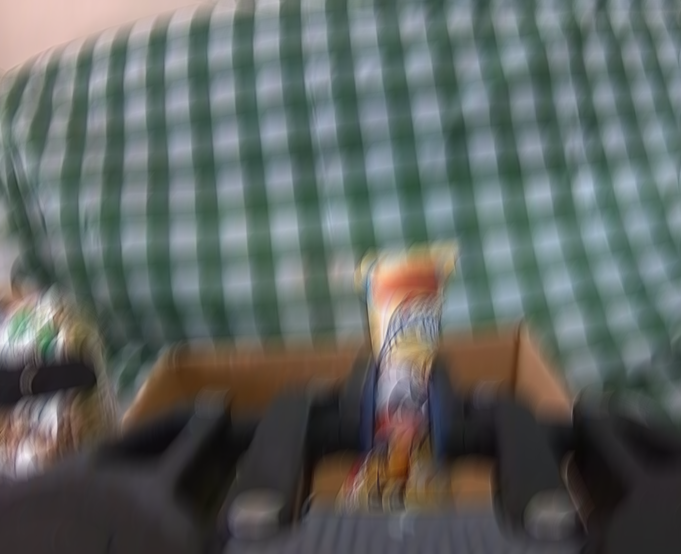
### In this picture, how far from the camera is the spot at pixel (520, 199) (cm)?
56.2 centimetres

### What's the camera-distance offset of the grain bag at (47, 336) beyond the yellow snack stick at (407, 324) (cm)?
5.2 centimetres

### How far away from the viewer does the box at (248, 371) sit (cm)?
37.6 centimetres

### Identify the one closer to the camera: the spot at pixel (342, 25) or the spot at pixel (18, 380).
the spot at pixel (18, 380)

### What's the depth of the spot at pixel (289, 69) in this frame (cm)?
57.1 centimetres

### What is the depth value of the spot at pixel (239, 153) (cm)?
59.1 centimetres

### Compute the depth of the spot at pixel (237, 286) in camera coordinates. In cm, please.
57.5 centimetres

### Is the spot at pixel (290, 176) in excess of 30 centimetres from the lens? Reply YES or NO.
YES

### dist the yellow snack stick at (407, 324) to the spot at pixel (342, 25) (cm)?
53.2 centimetres

